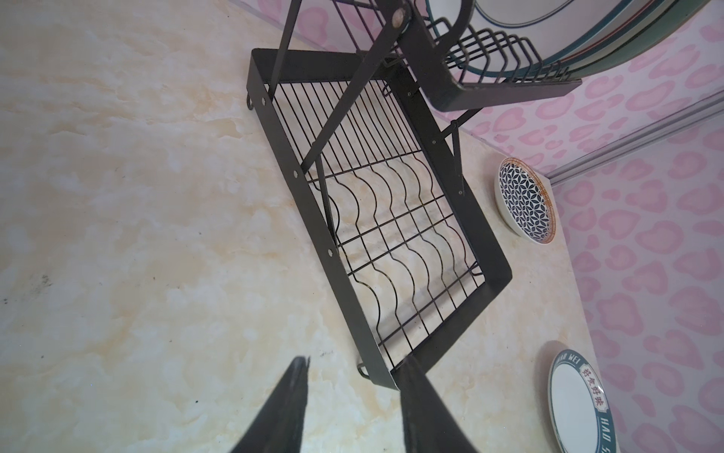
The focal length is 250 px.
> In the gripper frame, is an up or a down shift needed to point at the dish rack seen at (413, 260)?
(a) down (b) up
(a) down
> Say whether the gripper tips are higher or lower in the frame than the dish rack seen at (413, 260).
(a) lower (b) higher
(a) lower
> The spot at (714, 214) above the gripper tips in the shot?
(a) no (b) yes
(b) yes
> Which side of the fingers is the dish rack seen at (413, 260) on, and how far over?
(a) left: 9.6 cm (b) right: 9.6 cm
(b) right: 9.6 cm
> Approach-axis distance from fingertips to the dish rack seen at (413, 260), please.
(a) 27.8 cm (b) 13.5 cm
(a) 27.8 cm
